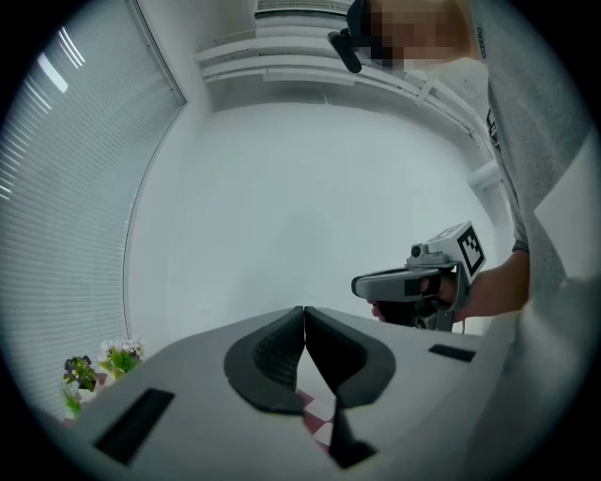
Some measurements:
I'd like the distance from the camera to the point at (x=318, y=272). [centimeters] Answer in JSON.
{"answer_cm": 71.1}

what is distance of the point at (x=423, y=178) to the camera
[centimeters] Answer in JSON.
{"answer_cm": 87.6}

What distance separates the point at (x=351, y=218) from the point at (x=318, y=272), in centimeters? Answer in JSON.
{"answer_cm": 35.7}

